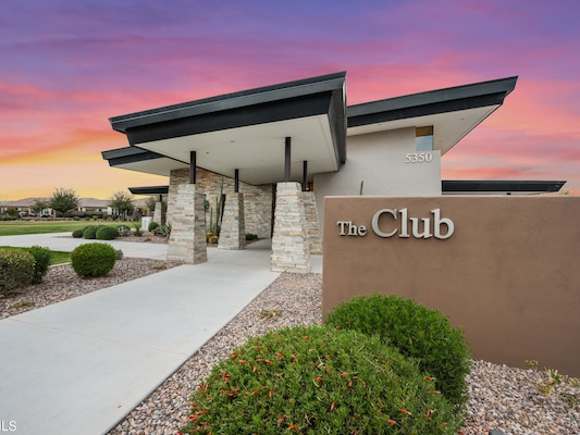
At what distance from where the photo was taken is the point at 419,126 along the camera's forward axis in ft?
39.9

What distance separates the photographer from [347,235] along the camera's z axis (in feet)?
12.8

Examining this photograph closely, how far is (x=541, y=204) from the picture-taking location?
322 centimetres

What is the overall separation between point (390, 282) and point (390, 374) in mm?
2405

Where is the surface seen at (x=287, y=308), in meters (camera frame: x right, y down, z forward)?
(-0.04, 1.71, 4.98)

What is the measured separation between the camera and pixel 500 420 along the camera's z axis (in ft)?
7.87

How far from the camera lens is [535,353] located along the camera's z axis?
327 centimetres

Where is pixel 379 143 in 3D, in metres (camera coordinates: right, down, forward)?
(4.36, -3.68, 12.88)

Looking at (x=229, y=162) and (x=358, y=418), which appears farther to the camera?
(x=229, y=162)

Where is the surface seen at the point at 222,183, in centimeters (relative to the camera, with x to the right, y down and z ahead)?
(-430, -222, 1663)

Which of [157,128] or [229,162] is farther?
[229,162]

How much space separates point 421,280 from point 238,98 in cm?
579

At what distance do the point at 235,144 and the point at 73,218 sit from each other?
178 ft

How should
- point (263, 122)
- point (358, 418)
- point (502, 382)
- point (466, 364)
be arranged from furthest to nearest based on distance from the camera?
point (263, 122) > point (502, 382) > point (466, 364) > point (358, 418)

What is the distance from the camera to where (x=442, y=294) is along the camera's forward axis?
3534mm

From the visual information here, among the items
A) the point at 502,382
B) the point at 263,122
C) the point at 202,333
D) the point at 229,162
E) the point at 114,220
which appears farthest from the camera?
the point at 114,220

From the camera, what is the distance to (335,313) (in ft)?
8.85

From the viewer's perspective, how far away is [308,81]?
5999 millimetres

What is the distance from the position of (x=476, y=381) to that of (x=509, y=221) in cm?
193

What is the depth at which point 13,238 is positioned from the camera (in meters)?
15.2

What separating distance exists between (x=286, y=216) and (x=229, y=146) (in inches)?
121

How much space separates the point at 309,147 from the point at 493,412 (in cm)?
785

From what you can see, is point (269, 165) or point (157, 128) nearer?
point (157, 128)
